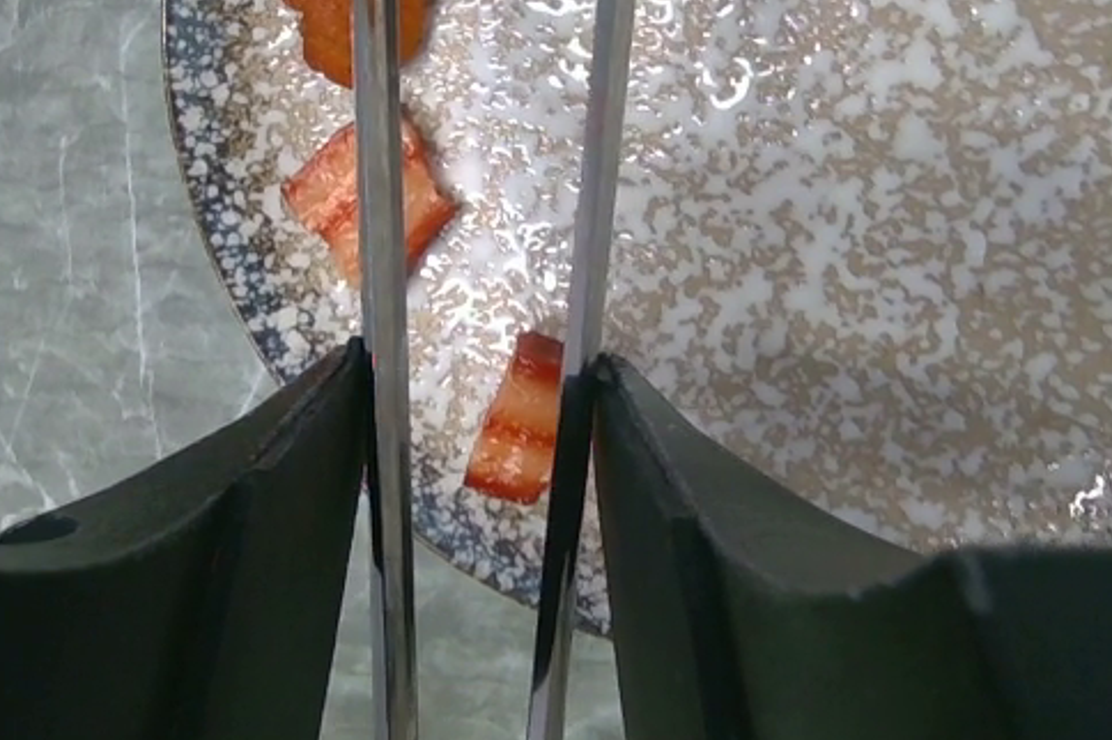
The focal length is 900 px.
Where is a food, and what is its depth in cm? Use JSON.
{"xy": [511, 458], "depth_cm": 19.6}
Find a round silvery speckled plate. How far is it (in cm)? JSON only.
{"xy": [936, 263], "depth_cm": 18.5}
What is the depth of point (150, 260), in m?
0.248
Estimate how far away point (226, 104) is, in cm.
21.3
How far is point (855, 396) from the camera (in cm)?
19.4
